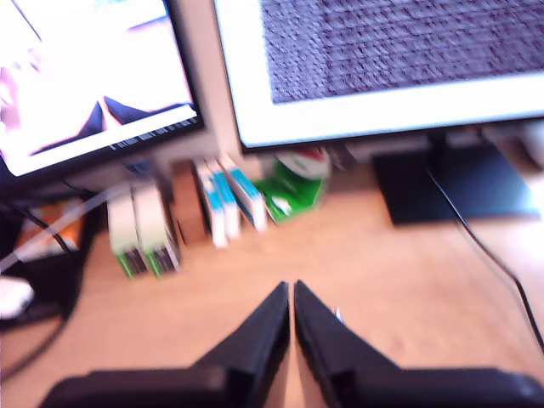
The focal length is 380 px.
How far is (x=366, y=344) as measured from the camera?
0.089 m

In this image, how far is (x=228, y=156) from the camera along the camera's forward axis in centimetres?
59.0

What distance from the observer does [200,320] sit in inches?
16.27

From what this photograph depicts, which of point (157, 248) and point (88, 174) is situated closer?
point (157, 248)

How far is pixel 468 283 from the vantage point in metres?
0.407

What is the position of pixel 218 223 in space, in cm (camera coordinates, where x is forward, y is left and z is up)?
(48.7, 7.9, -1.5)

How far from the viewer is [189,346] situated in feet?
1.276

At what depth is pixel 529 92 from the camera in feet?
1.377

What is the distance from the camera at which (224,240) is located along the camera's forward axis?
503 millimetres

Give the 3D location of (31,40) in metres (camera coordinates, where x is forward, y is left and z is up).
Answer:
(0.371, 0.241, 0.166)

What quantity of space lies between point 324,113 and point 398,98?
0.082 m

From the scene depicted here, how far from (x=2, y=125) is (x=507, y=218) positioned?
57.4 centimetres

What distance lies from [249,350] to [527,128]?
621 millimetres

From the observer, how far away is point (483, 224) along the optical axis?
47.4 cm

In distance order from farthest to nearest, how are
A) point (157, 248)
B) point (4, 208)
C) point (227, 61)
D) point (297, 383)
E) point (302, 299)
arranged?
1. point (4, 208)
2. point (157, 248)
3. point (227, 61)
4. point (297, 383)
5. point (302, 299)

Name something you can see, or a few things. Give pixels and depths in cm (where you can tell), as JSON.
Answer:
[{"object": "black cable", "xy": [488, 253]}, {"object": "green packet", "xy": [297, 190], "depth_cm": 55.9}]

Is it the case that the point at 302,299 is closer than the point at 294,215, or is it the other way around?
the point at 302,299

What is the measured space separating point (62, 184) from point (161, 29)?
264 millimetres
